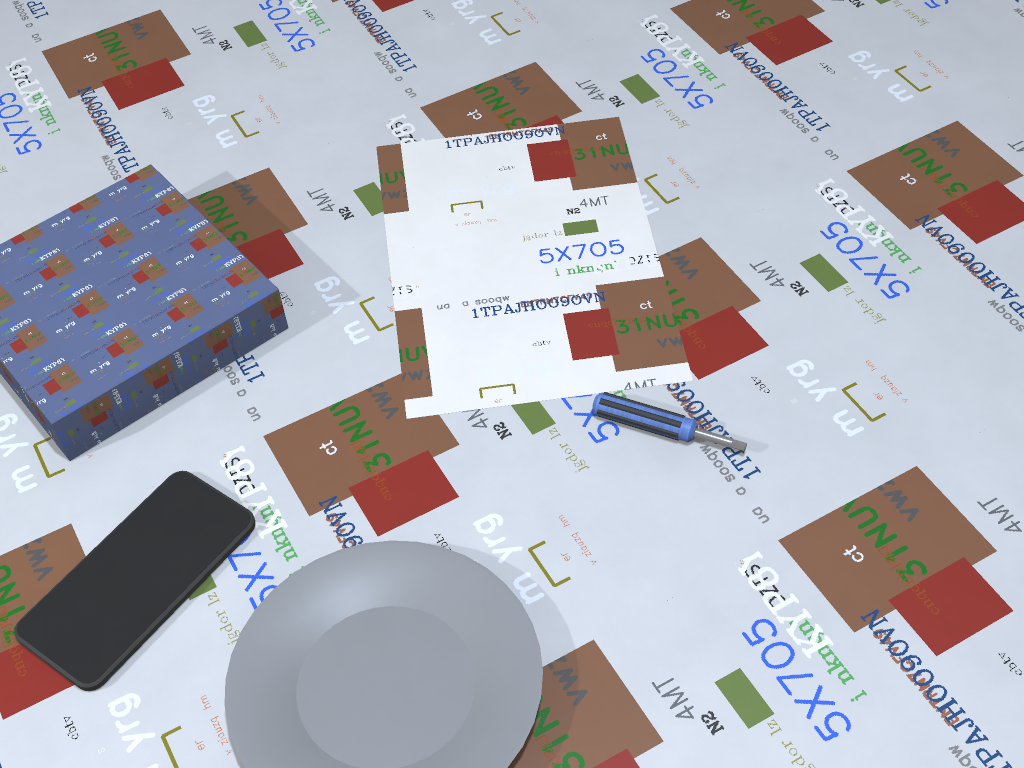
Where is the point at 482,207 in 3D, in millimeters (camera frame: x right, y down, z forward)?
(-24, -144, 1146)

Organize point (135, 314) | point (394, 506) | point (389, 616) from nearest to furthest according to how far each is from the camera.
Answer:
1. point (389, 616)
2. point (394, 506)
3. point (135, 314)

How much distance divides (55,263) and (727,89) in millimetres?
582

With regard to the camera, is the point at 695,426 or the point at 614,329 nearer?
the point at 695,426

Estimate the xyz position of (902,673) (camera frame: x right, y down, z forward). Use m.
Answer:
(0.242, 0.179, 0.870)

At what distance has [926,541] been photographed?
3.047ft

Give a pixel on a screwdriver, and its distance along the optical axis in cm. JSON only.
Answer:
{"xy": [656, 420], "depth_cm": 98.1}

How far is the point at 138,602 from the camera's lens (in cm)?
91.6

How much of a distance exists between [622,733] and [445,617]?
0.445 ft

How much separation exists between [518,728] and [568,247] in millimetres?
418

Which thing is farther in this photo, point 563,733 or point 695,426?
point 695,426

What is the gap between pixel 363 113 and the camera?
1227 mm

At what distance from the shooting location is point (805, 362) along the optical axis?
3.376 feet

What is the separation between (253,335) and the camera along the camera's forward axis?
1049mm

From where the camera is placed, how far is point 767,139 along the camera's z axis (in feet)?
3.88

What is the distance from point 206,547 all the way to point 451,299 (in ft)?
0.90

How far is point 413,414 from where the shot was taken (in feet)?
3.33

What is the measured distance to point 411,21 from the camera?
51.43 inches
